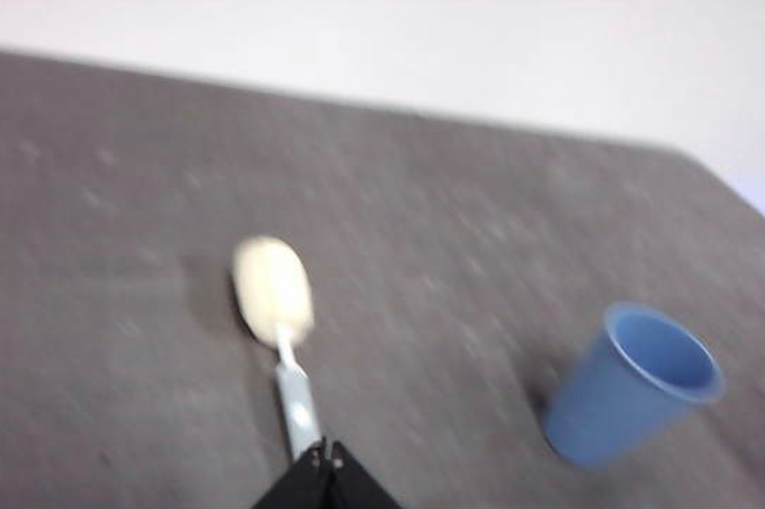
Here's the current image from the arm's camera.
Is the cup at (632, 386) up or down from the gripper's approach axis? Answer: Down
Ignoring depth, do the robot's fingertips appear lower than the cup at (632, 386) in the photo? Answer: Yes
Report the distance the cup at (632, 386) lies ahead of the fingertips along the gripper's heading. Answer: Roughly 9.9 in
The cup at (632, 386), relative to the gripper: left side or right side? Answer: Right
